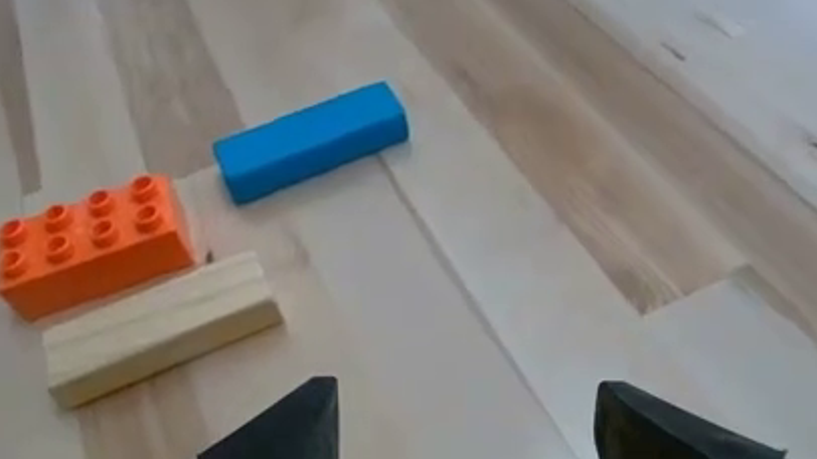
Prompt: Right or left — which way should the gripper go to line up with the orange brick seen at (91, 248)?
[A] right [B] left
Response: B

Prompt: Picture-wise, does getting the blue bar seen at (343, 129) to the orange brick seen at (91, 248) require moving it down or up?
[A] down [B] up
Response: A

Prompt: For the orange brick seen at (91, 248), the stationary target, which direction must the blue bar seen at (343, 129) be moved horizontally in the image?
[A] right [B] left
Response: B

